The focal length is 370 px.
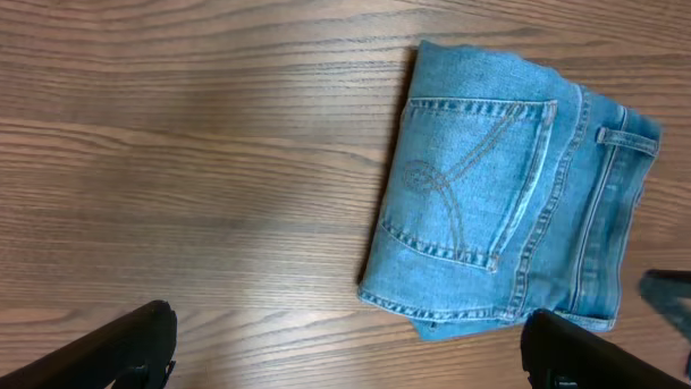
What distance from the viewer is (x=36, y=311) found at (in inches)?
12.57

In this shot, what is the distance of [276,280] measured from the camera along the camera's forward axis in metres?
0.35

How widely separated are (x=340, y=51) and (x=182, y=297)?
0.848 ft

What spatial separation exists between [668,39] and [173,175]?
47.0cm

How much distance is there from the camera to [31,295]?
0.32m

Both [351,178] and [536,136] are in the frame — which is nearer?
[536,136]

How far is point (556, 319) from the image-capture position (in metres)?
0.08

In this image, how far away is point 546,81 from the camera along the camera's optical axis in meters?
0.27

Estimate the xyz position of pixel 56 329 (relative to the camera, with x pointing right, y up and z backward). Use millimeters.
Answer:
(-255, -119, -327)

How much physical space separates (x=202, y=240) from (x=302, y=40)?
19.0 centimetres

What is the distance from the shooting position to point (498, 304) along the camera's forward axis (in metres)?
0.32

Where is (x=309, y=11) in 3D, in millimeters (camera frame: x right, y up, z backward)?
(-28, 143, -287)

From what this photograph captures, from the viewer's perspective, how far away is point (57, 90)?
275 mm

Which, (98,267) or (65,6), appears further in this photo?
(98,267)

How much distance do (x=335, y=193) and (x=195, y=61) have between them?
6.08 inches

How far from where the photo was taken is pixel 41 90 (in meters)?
0.27

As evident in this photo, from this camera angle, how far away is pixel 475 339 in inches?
15.93

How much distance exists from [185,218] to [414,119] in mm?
209

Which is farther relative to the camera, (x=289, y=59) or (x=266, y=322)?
(x=266, y=322)

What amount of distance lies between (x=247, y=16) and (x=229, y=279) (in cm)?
22.4

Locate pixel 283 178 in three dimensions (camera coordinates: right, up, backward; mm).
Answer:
(-54, 14, -321)
